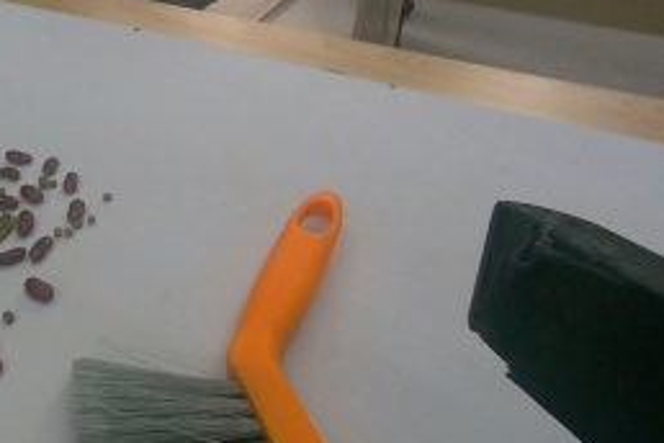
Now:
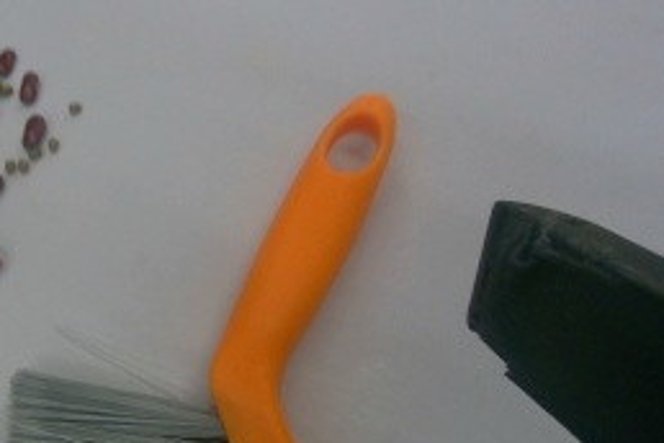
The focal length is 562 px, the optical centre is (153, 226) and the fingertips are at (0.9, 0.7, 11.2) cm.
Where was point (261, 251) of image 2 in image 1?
[257, 281]
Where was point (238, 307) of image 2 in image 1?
[245, 314]
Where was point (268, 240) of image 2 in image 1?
[263, 274]
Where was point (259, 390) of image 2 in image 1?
[268, 360]
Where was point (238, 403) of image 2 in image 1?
[252, 369]
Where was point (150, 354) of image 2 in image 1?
[177, 354]
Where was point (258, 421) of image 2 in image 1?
[270, 381]
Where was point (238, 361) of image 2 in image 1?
[250, 342]
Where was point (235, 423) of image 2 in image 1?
[252, 383]
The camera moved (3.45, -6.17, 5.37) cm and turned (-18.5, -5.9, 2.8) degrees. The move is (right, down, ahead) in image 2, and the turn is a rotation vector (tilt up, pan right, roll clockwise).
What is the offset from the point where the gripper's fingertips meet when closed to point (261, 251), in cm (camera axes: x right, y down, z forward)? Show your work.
In image 1: (257, 281)
Lens distortion: small
Corrected for the turn = (257, 281) rotated by (18.5, 5.9, -2.8) degrees = (320, 89)
Disparity in y = 89 - 251 = -162 px
Pixels from centre = 89 - 226 = -137 px
Depth = (focal length * move down - pixels from centre * move ahead) / disparity = (562 * (-6.17) - (-137) * 5.37) / (-162) = (-3467.54 - (-735.69)) / (-162) = -2731.85 / (-162) = 16.9 cm
Right of the camera = (x - centre x) * depth / focal length = (261 - 153) * 16.9 / 562 = 3.2 cm
Down from the camera = (y - centre y) * depth / focal length = (251 - 226) * 16.9 / 562 = 0.8 cm
From the fingertips = (right, down, depth) - fingertips = (3.2, 0.8, 16.9) - (0.9, 0.7, 11.2) = (2.3, 0.1, 5.7) cm
If I closed now, would that point be between the fingertips? no
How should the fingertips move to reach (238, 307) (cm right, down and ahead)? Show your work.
In image 1: (245, 314)
Lens distortion: small
Corrected for the turn = (245, 314) rotated by (18.5, 5.9, -2.8) degrees = (306, 125)
Disparity in y = 125 - 307 = -182 px
Pixels from centre = 125 - 226 = -101 px
Depth = (focal length * move down - pixels from centre * move ahead) / disparity = (562 * (-6.17) - (-101) * 5.37) / (-182) = (-3467.54 - (-542.37)) / (-182) = -2925.17 / (-182) = 16.1 cm
Right of the camera = (x - centre x) * depth / focal length = (238 - 153) * 16.1 / 562 = 2.4 cm
Down from the camera = (y - centre y) * depth / focal length = (307 - 226) * 16.1 / 562 = 2.3 cm
From the fingertips = (right, down, depth) - fingertips = (2.4, 2.3, 16.1) - (0.9, 0.7, 11.2) = (1.5, 1.6, 4.9) cm
If I closed now, would that point be between the fingertips? no
